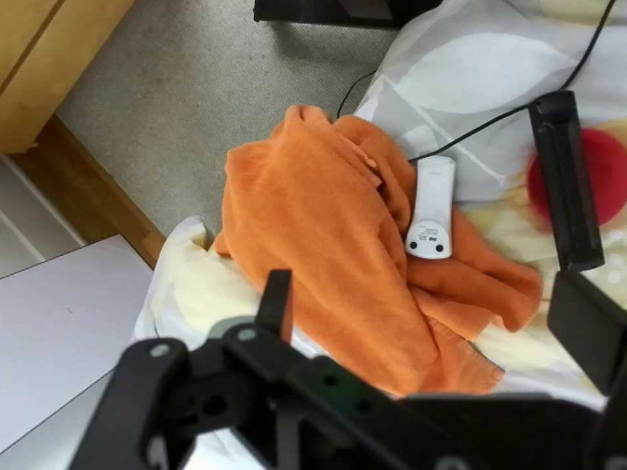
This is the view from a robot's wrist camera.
From the camera, how far is the spot at <432, 203>? Tell me briefly. Approximately 0.61 m.
Camera-to-towel at <326, 222> range? Tell me briefly. It's roughly 0.60 m from the lens.
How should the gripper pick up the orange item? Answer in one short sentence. Pinch a raised fold of the fabric and lift it slowly, keeping clear of the white device resting on it.
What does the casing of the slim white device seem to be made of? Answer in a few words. Hard plastic
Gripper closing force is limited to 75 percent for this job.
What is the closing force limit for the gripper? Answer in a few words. 75 percent
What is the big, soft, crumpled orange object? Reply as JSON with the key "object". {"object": "towel"}
